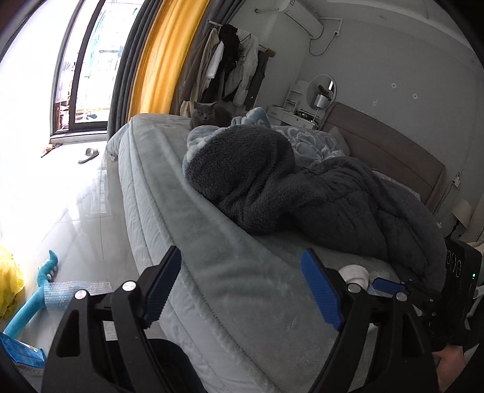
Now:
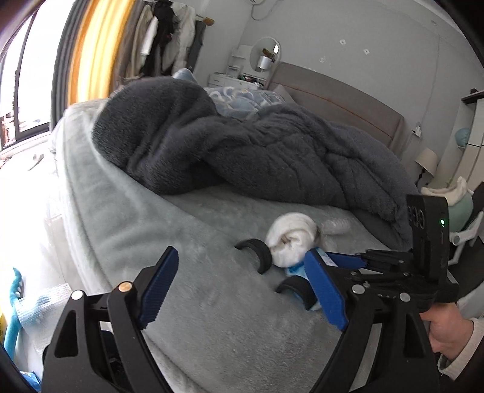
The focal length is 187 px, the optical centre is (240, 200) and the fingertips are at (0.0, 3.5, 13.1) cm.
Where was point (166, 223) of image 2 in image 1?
[259, 262]
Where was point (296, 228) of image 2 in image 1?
[358, 277]
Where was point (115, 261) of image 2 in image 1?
[217, 289]
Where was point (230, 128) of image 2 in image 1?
[314, 187]
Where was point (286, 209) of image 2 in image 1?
[342, 258]
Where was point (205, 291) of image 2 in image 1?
[290, 317]
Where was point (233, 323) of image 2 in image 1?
[308, 342]
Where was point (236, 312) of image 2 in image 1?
[310, 335]
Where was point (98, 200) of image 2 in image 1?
[193, 229]
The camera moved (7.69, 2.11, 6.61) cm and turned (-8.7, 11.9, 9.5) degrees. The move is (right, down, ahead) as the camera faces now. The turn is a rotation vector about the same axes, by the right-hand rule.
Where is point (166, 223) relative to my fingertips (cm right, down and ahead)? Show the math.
Same point in image 1: (259, 262)
Lens distortion: too large to triangulate
Estimated depth ~ 22.3 cm
Right of the camera ~ -9.4 cm
Down from the camera ~ 3.0 cm
From the fingertips = (right, down, depth) - fingertips = (-9.4, 3.0, 22.3) - (0.0, 3.5, 13.1) = (-9.4, -0.5, 9.2) cm
Would closing now pinch that exact spot? no
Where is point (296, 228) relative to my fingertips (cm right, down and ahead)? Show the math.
Same point in image 1: (358, 277)
Lens distortion: too large to triangulate
Estimated depth ~ 20.2 cm
Right of the camera ~ 6.3 cm
Down from the camera ~ 3.1 cm
From the fingertips = (right, down, depth) - fingertips = (6.3, 3.1, 20.2) - (0.0, 3.5, 13.1) = (6.3, -0.4, 7.1) cm
Would closing now pinch that exact spot? no
